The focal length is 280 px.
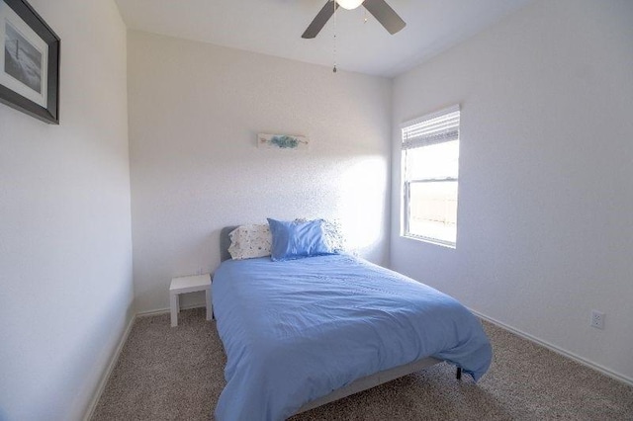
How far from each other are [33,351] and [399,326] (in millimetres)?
1601

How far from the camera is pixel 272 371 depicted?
3.94 ft

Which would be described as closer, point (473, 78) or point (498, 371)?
point (498, 371)

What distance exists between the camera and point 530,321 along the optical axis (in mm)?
2338

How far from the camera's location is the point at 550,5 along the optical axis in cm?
213

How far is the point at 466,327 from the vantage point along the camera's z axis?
168cm

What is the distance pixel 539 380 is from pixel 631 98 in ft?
6.31

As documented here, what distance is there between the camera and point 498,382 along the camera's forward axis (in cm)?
181

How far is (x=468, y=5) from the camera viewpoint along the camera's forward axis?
90.0 inches

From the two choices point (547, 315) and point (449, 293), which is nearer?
point (547, 315)

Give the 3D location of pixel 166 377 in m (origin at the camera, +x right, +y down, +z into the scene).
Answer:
(-1.01, 1.12, 1.86)

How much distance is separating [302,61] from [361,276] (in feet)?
8.48

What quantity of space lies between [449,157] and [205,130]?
8.77ft

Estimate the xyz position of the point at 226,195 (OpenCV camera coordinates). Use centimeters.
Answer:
(-99, -17, 304)

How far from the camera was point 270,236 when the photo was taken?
9.82 feet

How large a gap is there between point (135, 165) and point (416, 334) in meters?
2.83

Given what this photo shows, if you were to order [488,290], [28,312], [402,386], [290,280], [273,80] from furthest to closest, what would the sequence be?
[273,80] → [488,290] → [290,280] → [402,386] → [28,312]

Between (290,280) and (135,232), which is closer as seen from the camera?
(290,280)

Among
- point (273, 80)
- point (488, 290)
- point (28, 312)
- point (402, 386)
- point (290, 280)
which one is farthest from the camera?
point (273, 80)

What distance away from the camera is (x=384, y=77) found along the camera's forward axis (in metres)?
3.76

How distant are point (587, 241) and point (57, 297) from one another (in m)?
3.22

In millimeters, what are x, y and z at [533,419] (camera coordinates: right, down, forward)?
(1198, 1154, 1524)

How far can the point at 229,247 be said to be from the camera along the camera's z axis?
295 centimetres
